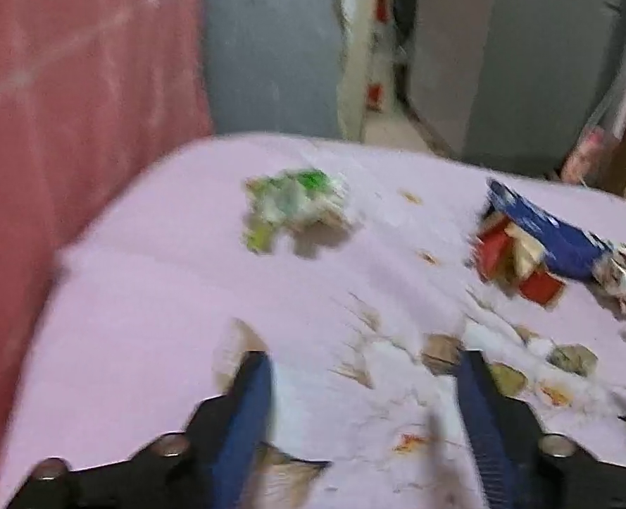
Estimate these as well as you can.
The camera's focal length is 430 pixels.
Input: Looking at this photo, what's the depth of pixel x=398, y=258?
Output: 0.202 metres.
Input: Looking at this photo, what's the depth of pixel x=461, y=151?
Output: 1.111 metres.
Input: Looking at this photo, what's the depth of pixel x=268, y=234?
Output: 0.192 metres.
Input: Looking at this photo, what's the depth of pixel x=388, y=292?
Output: 0.189 metres.
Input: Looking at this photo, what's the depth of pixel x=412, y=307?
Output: 0.185 metres.
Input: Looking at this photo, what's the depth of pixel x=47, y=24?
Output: 0.164 metres.
